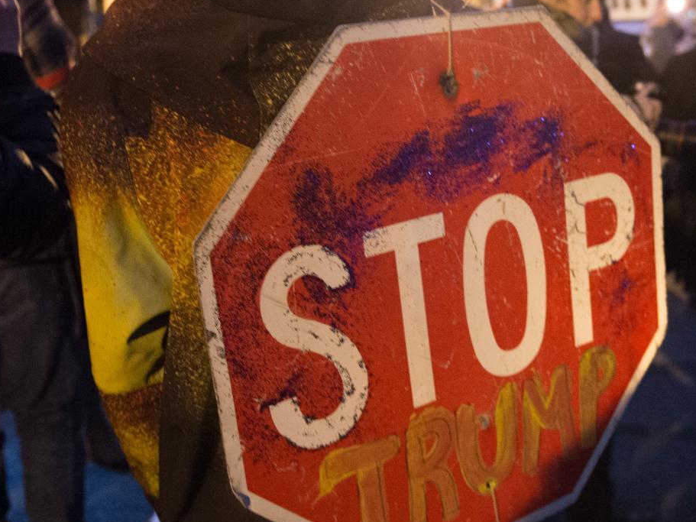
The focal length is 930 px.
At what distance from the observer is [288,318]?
1.09m

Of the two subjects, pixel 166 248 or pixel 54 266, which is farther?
pixel 54 266

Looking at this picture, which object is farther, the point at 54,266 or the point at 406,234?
the point at 54,266

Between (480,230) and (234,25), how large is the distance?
42 cm

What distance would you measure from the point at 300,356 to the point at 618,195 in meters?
0.51

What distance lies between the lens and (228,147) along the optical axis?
1250mm

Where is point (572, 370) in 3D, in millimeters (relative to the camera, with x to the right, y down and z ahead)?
(310, 151, 1263)

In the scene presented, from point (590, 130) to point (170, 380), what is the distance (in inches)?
26.0

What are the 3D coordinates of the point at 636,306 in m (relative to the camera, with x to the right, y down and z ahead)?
(0.41, 0.07, 1.30)

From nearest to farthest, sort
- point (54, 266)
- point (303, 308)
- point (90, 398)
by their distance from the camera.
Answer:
point (303, 308)
point (54, 266)
point (90, 398)

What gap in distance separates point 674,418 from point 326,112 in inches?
163

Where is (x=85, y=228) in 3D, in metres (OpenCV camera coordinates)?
(-0.36, -0.05, 1.34)

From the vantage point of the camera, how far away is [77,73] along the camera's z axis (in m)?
1.34

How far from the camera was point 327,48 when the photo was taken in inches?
41.9

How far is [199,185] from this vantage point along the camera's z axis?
1262 mm

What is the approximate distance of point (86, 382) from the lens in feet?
11.1

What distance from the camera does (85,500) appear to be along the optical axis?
13.1 feet

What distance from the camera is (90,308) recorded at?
1352 mm

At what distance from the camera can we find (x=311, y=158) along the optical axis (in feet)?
3.55

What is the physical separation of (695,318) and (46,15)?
514 cm

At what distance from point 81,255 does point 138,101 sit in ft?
0.76

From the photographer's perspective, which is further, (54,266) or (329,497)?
(54,266)

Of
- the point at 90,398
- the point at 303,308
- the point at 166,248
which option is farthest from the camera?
the point at 90,398
